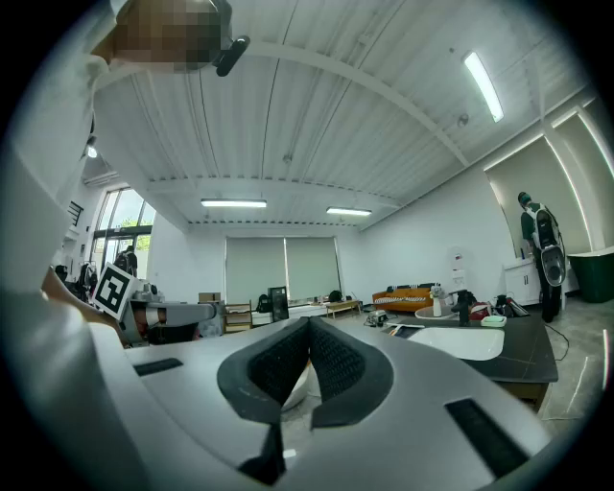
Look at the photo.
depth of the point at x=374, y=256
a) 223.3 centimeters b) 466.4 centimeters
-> b
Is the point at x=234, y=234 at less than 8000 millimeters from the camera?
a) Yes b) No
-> a
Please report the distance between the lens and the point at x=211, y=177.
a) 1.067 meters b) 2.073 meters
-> b
